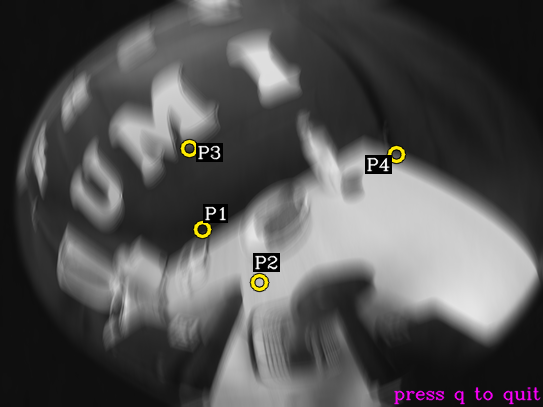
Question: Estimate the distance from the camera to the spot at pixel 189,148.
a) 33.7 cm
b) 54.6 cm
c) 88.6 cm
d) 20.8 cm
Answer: b)

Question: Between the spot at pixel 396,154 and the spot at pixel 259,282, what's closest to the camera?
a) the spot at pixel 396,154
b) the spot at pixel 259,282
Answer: b)

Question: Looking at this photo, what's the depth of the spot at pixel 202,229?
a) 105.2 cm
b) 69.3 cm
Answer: b)

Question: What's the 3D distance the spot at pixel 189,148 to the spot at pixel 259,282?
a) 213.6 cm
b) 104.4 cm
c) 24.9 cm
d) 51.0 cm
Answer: d)

